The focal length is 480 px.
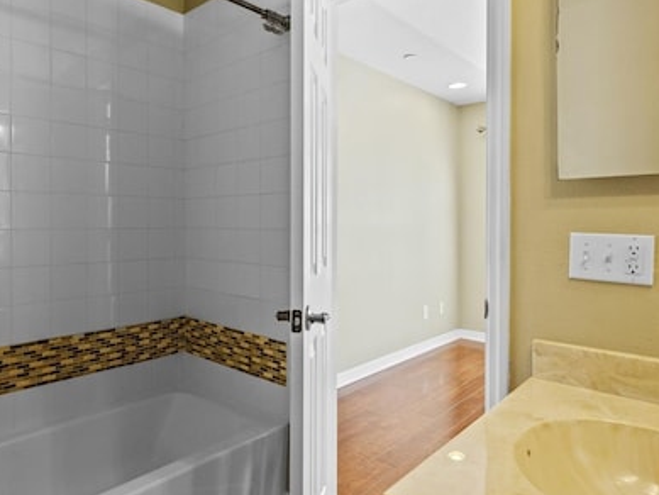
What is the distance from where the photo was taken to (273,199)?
2099mm

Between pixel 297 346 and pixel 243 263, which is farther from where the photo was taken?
pixel 243 263

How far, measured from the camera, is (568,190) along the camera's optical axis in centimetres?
132

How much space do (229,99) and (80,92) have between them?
2.23 ft

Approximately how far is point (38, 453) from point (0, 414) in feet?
0.71

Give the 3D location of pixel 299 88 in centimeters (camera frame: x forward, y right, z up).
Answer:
(131, -9, 44)

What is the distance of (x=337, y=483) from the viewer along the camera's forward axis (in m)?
2.36

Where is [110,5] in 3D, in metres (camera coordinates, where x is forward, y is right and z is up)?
(2.08, -1.03, 1.14)

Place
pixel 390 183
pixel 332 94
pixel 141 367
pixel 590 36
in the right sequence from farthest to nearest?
pixel 390 183 → pixel 141 367 → pixel 332 94 → pixel 590 36

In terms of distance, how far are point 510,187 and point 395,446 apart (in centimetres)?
186

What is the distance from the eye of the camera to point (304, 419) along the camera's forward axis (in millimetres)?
1443

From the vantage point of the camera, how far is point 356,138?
3.75 metres

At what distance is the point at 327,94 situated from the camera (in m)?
1.84

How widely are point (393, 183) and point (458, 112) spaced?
154cm

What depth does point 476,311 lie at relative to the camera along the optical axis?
5.21m

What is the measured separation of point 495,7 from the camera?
138 centimetres

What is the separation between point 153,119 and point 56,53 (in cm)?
53

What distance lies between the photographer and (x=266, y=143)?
210 cm

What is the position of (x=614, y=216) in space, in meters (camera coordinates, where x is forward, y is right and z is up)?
(1.26, 0.67, 0.08)

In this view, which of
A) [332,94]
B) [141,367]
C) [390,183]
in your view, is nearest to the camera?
[332,94]

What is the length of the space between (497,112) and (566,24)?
0.84 feet

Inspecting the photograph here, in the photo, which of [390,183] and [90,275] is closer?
[90,275]

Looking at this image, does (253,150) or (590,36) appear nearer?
(590,36)
